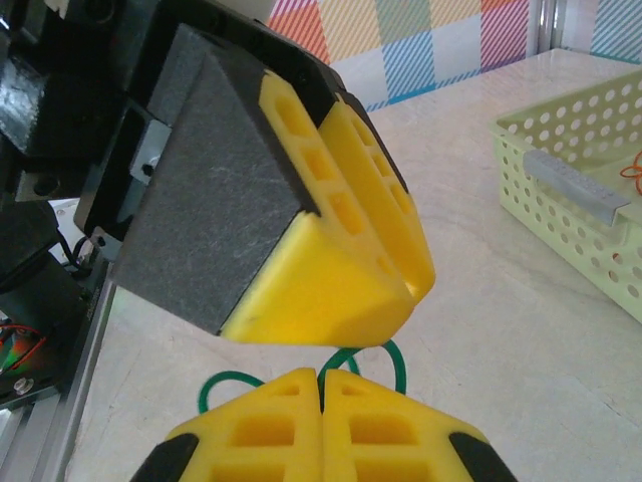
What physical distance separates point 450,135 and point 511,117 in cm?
17.4

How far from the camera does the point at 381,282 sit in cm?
7.7

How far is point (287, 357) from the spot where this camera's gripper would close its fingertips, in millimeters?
207

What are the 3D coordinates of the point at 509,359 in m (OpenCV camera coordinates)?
(0.122, 0.074, 0.247)

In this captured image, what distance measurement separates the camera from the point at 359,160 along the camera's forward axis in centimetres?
11.7

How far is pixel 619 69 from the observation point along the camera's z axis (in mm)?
523

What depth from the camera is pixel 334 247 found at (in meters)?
0.069

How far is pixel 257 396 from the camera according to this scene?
0.077 m

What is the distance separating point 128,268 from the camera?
8.8 cm

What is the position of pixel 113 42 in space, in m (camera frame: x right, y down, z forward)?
(-0.044, -0.043, 0.085)

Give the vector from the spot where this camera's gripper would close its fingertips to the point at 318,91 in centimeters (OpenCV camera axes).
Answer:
(-0.1, -8.1, 2.8)

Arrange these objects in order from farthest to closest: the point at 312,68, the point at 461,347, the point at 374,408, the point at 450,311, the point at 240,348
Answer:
the point at 240,348
the point at 450,311
the point at 461,347
the point at 312,68
the point at 374,408

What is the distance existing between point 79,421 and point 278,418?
30.4 cm

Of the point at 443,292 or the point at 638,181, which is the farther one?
the point at 638,181

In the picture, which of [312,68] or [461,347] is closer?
[312,68]

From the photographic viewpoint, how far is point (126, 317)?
0.377m

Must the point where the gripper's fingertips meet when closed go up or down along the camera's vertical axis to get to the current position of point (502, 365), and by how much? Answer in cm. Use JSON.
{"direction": "down", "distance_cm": 4.2}

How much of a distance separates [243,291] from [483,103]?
56.3 cm

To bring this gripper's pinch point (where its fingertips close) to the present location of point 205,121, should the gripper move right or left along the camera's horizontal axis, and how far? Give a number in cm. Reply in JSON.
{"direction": "left", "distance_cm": 2.2}

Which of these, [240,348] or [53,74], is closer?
[53,74]

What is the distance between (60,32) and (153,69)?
0.018 meters

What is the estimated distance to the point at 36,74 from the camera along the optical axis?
0.076m

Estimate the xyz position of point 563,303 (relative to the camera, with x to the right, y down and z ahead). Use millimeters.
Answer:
(169, 42, 268)

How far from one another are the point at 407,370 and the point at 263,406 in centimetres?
20.7

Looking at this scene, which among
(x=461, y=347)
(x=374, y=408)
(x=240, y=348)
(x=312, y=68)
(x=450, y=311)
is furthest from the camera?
(x=240, y=348)

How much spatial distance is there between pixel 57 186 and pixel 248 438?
0.257 ft

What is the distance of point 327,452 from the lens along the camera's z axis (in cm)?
5.9
